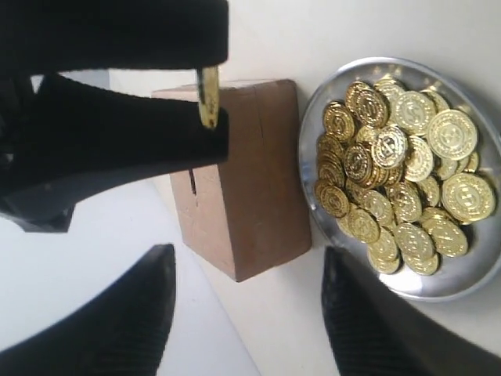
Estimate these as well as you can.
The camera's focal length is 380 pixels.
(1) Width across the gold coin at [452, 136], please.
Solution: 33 mm
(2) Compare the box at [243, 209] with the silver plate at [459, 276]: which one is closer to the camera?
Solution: the silver plate
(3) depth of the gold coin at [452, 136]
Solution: 263 mm
